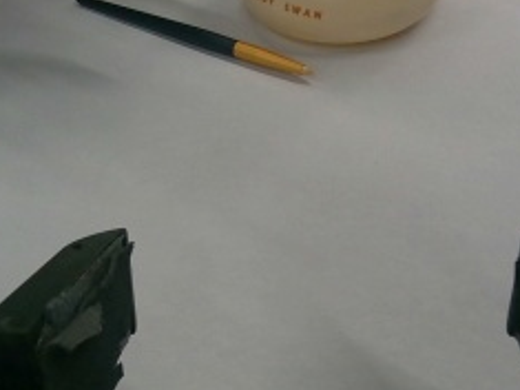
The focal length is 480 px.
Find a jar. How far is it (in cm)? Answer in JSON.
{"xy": [339, 7], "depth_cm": 20.4}
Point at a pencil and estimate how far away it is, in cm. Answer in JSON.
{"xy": [178, 29], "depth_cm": 23.5}
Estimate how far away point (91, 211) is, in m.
0.176
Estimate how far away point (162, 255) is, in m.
0.163
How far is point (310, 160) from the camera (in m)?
0.185
